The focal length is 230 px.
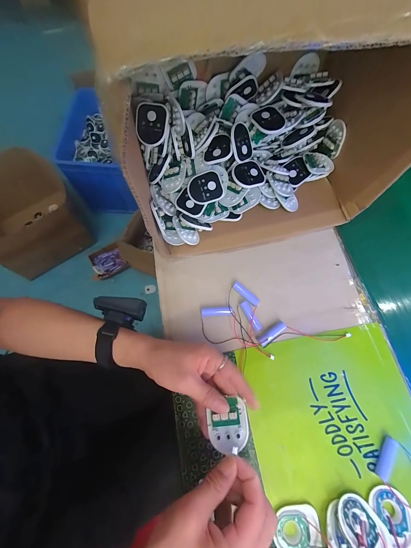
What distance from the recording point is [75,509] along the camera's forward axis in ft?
1.035

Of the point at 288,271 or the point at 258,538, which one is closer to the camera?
the point at 258,538

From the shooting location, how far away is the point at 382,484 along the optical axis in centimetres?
29.1

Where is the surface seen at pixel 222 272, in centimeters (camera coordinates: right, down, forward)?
(2.9, -0.3, 39.5)

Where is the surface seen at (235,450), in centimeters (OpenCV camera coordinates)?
(3.2, 19.0, 24.3)

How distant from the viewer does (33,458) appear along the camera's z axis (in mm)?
330

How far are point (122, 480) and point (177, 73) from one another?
0.618 m

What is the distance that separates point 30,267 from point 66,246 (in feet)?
0.662

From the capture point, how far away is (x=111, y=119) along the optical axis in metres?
0.169

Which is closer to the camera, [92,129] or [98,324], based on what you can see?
[98,324]

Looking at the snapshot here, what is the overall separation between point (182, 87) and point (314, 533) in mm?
636

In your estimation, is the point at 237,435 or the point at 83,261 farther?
the point at 83,261

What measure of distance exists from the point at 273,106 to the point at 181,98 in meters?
0.153

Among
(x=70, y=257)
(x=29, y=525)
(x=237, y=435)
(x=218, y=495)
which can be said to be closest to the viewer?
(x=218, y=495)

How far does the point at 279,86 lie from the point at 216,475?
525 millimetres

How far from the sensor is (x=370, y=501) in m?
0.285

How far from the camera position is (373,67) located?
1.008ft

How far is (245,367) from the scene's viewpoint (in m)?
0.341

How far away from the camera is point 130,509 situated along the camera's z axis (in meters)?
0.319

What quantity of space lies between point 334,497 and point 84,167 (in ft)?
4.259

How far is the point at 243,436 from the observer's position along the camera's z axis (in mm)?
262

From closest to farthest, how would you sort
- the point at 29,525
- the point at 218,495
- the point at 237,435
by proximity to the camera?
the point at 218,495
the point at 237,435
the point at 29,525

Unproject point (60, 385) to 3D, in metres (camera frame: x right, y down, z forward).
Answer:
(-0.244, 0.187, 0.379)
